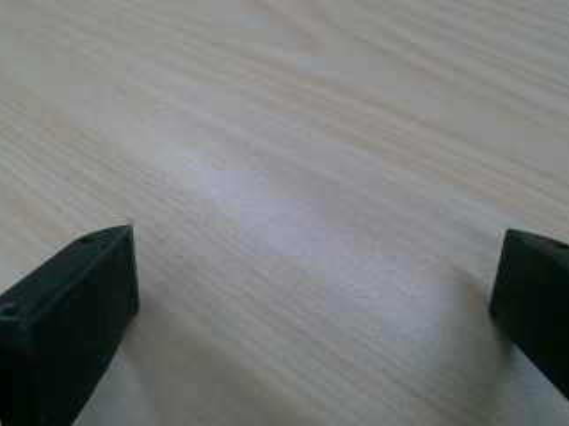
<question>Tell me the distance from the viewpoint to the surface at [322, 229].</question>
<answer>10.9 cm</answer>
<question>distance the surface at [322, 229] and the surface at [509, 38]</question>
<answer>11.0 cm</answer>
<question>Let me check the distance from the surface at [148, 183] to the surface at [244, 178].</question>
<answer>2.9 cm</answer>
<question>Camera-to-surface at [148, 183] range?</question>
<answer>11.5 cm</answer>
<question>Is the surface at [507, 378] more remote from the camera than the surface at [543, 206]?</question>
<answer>nope</answer>
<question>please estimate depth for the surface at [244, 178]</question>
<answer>11.6 cm</answer>
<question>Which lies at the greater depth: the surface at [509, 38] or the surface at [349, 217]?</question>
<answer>the surface at [509, 38]</answer>
